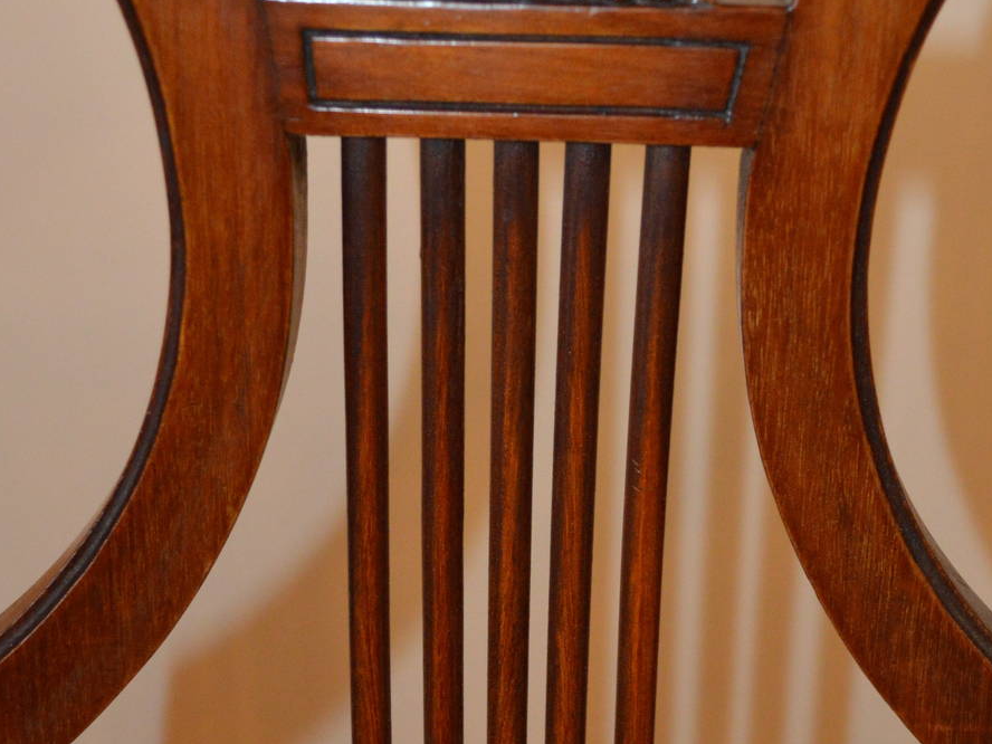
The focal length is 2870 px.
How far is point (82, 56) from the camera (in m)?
0.83
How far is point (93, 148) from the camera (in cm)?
84.2
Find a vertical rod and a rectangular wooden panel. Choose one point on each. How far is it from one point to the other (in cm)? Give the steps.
Vertical rod: at (366, 627), depth ≈ 65.7 cm
Rectangular wooden panel: at (526, 65), depth ≈ 59.5 cm
Offset in the image plane ≈ 12.4 cm
Depth offset = 65.7 − 59.5 = 6.2 cm
Straight-line distance = √(offset in the image plane² + depth offset²) = √(12.4² + 6.2²) = 13.9 cm
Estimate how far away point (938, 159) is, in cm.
84.6
